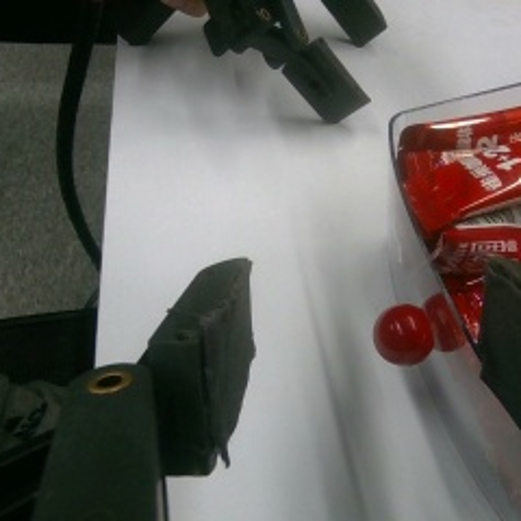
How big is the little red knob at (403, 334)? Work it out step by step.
Physical size ≈ 1.6 cm
Edges: (374, 334), (433, 334)
Size in pixels = 433 - 374 = 59 px
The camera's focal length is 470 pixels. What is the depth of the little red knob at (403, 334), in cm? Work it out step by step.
Distance = focal length · physical size / size in pixels = 470 · 1.6 / 59 = 12.7 cm
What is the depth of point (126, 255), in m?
0.180
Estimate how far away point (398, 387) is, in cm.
15.7
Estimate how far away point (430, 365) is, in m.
0.157
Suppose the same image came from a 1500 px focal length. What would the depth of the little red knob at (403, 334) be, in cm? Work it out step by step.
Distance = focal length · physical size / size in pixels = 1500 · 1.6 / 59 = 40.7 cm
